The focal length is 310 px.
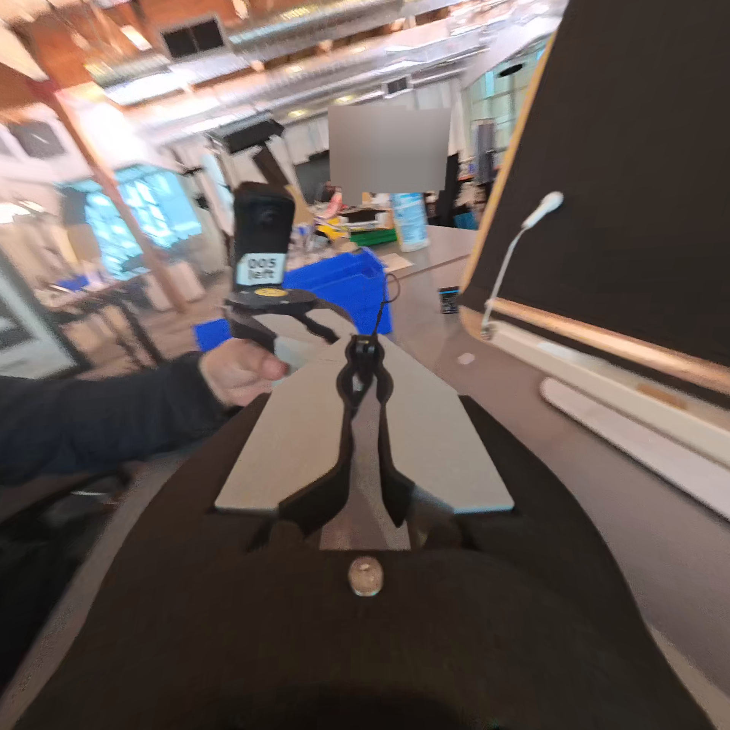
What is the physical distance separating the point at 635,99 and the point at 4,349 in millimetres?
928

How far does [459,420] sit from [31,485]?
2.243 ft

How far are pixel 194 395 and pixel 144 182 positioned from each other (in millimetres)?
6372

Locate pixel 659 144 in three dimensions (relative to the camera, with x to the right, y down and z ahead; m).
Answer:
(0.142, -0.107, 0.148)

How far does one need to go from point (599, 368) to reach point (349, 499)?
18.7 cm

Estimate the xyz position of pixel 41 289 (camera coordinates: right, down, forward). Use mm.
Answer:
(-2371, -556, 2243)

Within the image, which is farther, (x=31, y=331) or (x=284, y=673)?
(x=31, y=331)

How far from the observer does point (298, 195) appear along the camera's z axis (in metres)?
1.756

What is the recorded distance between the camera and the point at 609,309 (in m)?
0.160

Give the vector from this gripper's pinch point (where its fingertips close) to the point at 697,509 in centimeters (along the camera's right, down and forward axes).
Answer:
(18.8, 9.6, 2.0)

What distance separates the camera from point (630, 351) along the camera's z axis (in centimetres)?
14.7

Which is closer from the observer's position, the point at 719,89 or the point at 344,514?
the point at 719,89

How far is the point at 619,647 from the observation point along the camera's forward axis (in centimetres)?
4.5

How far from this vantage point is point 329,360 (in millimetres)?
112

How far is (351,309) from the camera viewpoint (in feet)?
1.457

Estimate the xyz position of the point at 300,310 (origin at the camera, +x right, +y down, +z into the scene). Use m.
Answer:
(-0.053, -0.045, 0.251)

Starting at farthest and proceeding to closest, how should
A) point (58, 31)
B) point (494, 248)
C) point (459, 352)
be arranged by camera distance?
point (58, 31) > point (459, 352) > point (494, 248)

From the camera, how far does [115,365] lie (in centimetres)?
315.1

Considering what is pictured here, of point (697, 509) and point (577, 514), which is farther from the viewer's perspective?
point (697, 509)

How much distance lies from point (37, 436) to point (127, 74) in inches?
191.98

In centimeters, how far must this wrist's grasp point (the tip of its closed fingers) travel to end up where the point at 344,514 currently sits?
14.9

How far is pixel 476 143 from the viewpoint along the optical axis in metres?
1.690

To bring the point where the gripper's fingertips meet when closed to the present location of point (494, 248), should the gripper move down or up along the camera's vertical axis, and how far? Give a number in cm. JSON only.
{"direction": "up", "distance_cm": 7.8}

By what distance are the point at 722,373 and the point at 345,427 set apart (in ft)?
0.495

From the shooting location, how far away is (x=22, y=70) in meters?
3.281

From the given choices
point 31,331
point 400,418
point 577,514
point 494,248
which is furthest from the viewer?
point 31,331

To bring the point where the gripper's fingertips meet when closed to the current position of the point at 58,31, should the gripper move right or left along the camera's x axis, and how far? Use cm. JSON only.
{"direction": "left", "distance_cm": 335.5}
